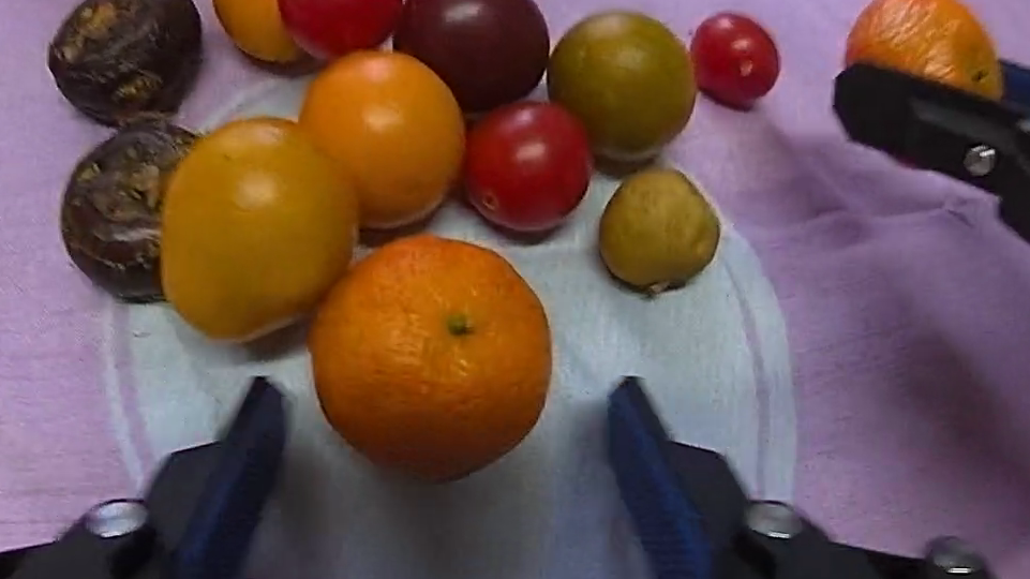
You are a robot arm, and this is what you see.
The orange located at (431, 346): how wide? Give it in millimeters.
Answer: 41 millimeters.
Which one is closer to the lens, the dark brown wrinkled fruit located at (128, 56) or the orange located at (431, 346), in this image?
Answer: The orange.
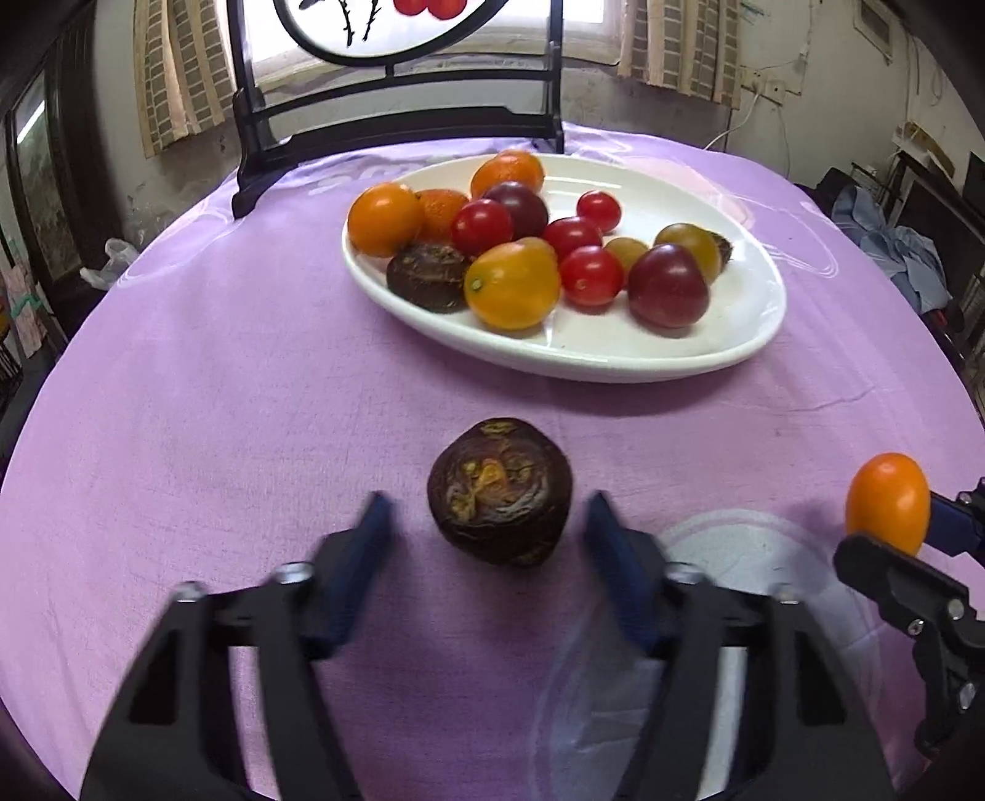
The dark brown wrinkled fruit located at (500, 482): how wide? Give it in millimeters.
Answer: 42 millimeters.
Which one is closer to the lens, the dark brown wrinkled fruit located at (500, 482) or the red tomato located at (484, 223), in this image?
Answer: The dark brown wrinkled fruit.
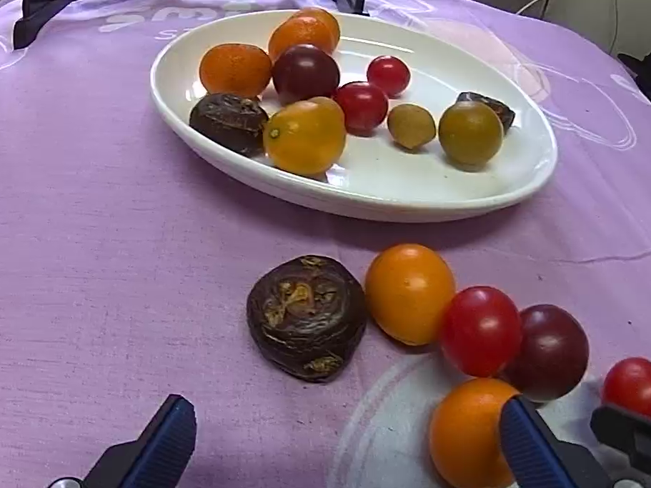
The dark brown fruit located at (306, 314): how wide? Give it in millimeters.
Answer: 42 millimeters.
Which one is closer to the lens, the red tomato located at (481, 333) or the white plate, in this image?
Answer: The red tomato.
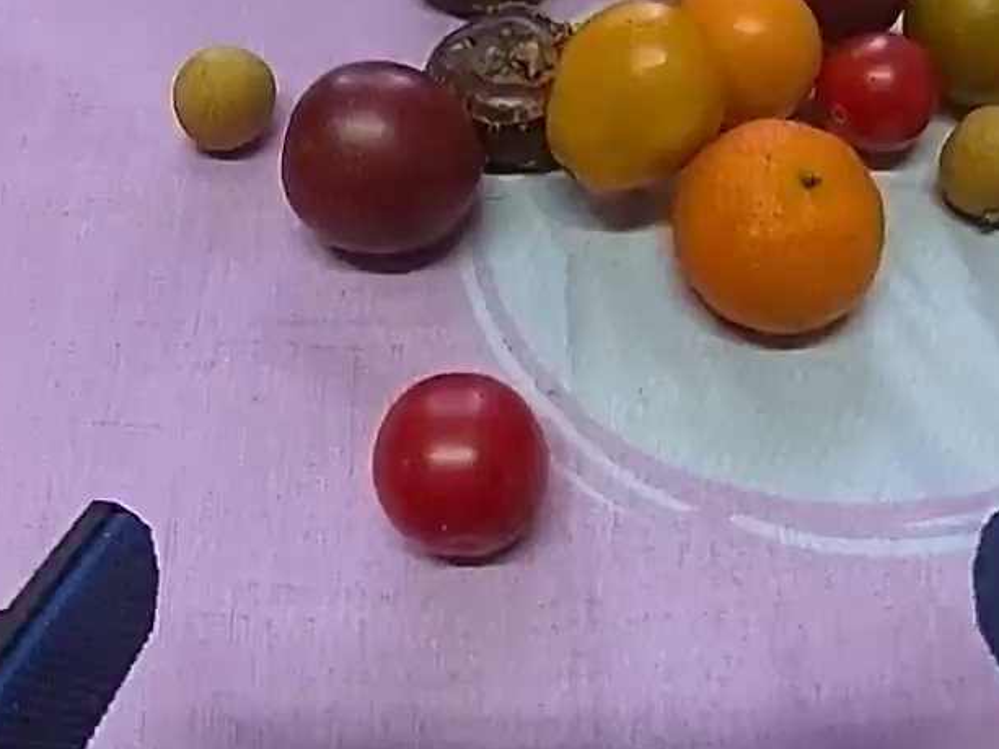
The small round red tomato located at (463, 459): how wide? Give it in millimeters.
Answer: 30 millimeters.
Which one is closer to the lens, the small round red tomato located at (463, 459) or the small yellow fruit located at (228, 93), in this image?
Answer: The small round red tomato.
